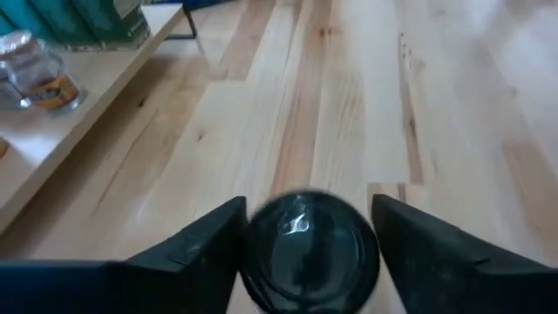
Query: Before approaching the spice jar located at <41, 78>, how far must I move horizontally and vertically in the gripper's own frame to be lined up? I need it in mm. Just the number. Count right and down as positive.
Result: [-204, -40]
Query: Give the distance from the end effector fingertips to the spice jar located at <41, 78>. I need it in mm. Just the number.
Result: 249
